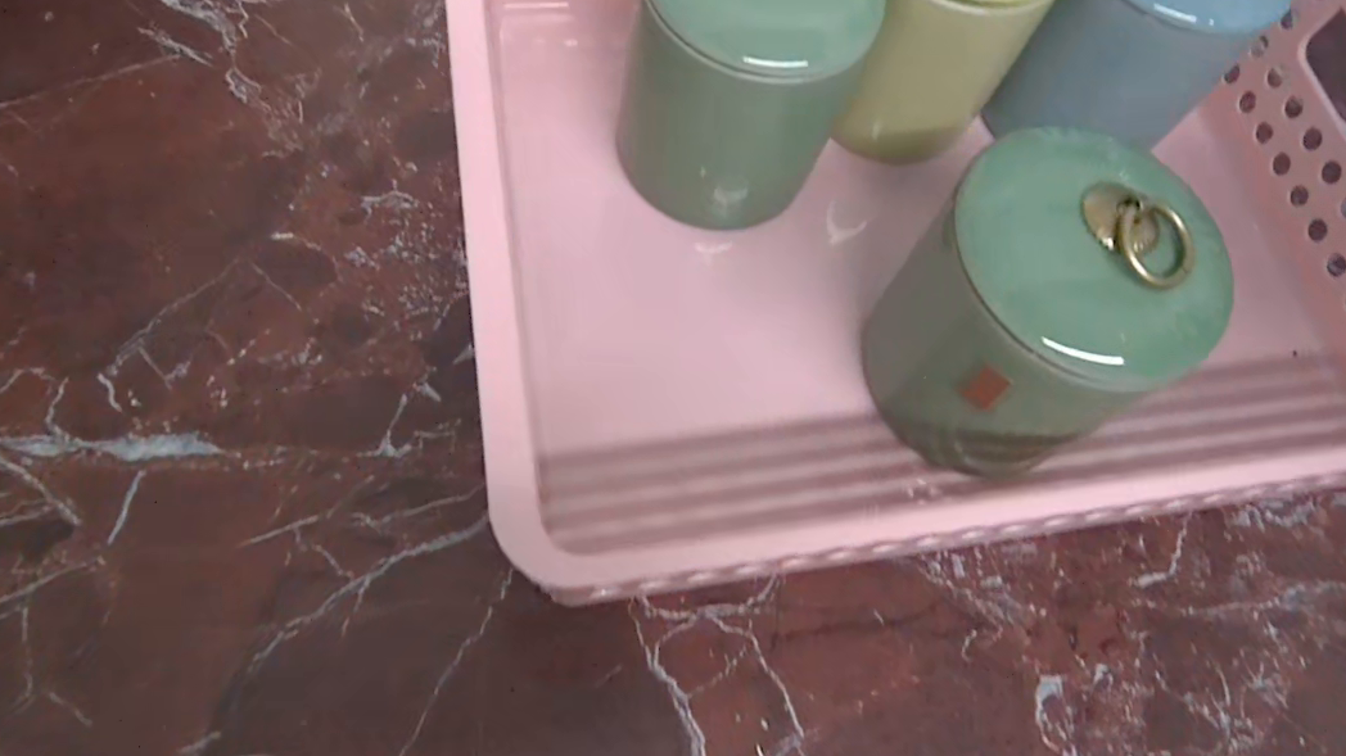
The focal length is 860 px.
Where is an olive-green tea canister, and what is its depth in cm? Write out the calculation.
Pixel: (1057, 300)
Edge pixels: (963, 177), (1108, 418)
Size in the image = √((1108 - 963)² + (418 - 177)²) = 281 px
Real size ≈ 7.5 cm
Distance = focal length · real size / size in the image = 860 · 7.5 / 281 = 23.0 cm
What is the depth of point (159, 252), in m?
0.31
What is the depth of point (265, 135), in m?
0.33
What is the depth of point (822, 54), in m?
0.26
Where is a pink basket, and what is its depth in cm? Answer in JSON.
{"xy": [696, 455], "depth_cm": 29.5}
